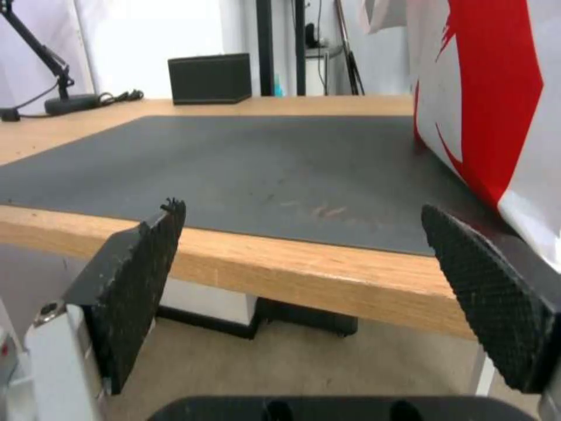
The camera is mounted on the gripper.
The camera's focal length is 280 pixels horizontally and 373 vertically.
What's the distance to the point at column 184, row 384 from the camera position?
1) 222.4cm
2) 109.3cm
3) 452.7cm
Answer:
2
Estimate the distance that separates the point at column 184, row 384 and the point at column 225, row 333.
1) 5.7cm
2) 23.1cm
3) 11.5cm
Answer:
2
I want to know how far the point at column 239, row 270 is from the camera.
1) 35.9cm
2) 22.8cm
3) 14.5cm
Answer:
2
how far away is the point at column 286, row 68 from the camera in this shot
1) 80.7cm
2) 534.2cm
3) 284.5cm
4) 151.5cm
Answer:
4
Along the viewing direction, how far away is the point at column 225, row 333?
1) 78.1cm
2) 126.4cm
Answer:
2
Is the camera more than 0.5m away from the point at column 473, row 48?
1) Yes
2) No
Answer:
2
